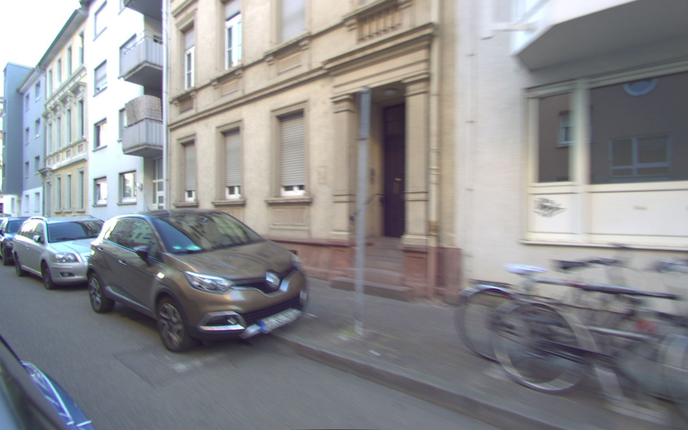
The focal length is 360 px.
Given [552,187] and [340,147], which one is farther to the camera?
[340,147]

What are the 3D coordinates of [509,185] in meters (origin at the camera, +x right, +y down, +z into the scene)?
(2.44, -0.40, 5.10)

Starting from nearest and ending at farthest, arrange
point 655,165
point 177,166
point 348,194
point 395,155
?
point 655,165 < point 348,194 < point 395,155 < point 177,166

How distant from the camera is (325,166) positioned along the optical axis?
7.43m

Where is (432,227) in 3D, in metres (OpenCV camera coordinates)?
(1.50, 0.20, 5.69)

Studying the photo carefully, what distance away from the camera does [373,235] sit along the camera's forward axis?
7700 millimetres

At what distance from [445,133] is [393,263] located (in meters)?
2.37

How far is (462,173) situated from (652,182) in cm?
223

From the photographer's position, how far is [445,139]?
5.74 m

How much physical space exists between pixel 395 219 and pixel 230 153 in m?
5.18

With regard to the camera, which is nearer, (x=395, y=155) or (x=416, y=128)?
(x=416, y=128)

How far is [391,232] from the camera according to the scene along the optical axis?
7671mm

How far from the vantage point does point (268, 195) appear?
8669 millimetres

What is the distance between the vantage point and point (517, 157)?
5.02 metres

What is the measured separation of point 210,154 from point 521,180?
27.7 ft

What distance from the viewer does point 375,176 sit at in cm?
770

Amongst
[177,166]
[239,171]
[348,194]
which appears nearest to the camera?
[348,194]

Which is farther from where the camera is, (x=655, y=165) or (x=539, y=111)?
(x=539, y=111)

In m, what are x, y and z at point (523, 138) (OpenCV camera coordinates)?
(2.58, -1.02, 5.00)

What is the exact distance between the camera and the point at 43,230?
28.3ft

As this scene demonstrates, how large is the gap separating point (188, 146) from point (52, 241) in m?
4.96

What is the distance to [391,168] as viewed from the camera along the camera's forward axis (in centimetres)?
767

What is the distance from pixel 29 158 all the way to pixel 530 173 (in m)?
36.0
